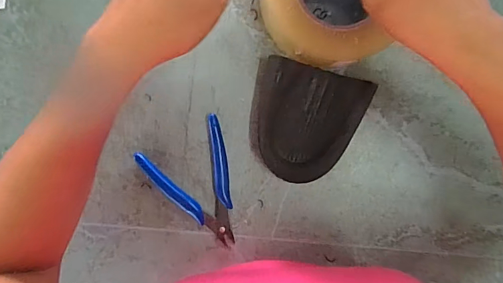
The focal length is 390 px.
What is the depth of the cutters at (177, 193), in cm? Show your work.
Edge pixels: (210, 113), (228, 246)
Real size ≈ 12.9 cm
Apparent size = √((228 - 210)² + (246 - 113)²) = 134 px
Depth = focal length × real size / apparent size = 390 × 12.9 / 134 = 37.5 cm
